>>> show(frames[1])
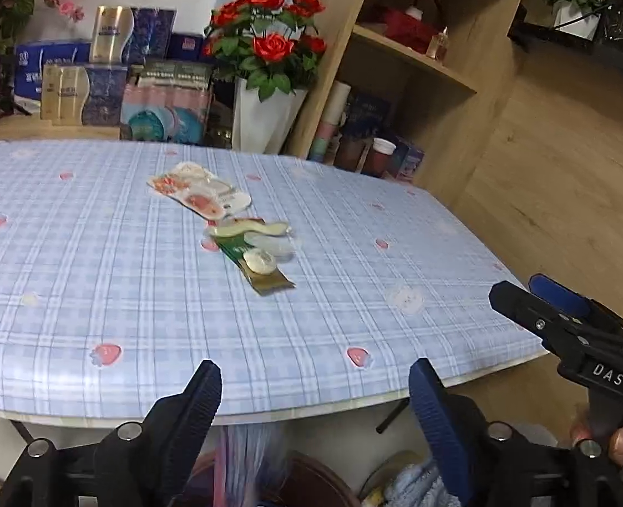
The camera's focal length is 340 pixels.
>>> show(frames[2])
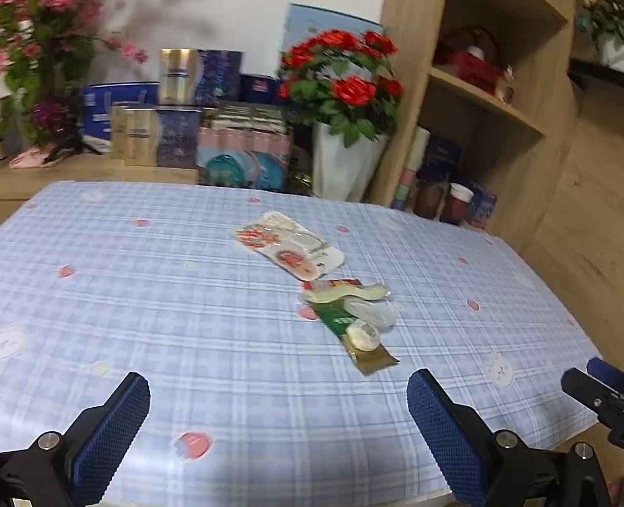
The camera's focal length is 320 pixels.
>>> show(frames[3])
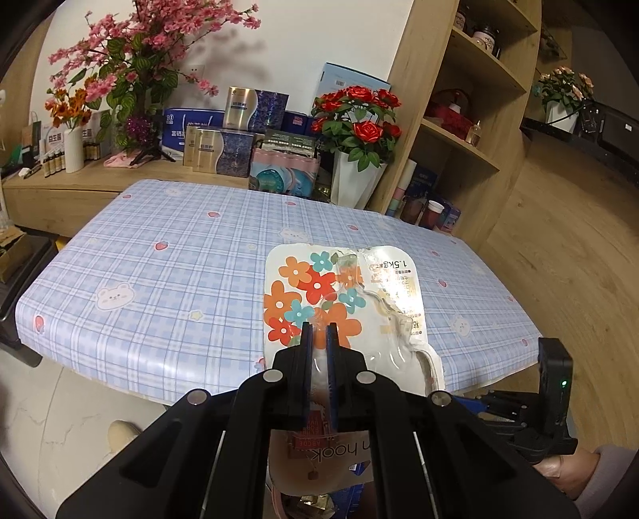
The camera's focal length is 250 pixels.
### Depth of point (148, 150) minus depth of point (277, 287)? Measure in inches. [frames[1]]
8.3

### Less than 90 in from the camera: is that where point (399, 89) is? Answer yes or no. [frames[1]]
Yes.

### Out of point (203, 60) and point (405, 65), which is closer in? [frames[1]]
point (203, 60)

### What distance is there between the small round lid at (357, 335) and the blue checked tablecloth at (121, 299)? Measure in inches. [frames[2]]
10.6

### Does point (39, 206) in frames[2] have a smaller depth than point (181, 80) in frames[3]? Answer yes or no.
Yes.

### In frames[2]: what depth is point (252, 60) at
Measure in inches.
32.9

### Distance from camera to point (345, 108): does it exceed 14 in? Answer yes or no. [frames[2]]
Yes.

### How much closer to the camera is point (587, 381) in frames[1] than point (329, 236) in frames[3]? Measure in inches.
17.8

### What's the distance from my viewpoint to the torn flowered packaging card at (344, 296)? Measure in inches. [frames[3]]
5.9

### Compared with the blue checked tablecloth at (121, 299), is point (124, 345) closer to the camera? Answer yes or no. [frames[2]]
Yes.

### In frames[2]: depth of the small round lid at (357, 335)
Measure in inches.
12.8

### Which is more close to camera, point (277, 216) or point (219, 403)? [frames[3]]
point (219, 403)

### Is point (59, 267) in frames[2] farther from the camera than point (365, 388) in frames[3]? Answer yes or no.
Yes.

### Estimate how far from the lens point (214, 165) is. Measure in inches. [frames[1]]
25.3

